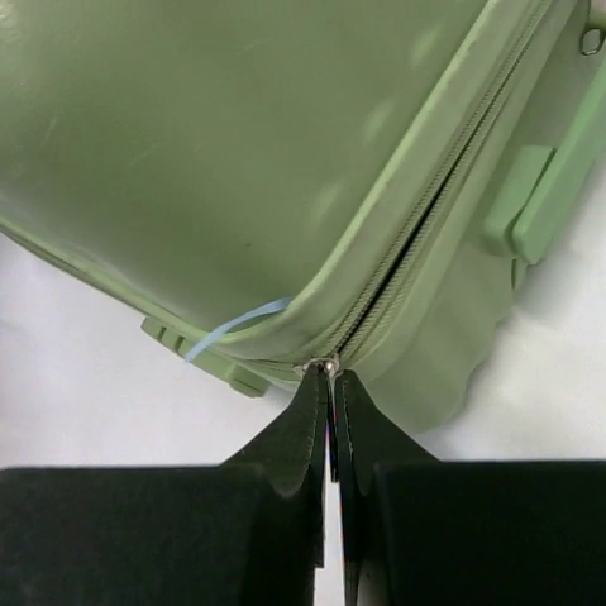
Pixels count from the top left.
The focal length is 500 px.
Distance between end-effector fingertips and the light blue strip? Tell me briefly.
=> About 1.1 inches from the light blue strip.
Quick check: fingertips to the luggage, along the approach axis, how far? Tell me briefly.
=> Estimated 1.8 inches.
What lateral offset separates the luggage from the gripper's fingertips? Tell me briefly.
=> It's 0.3 inches right.
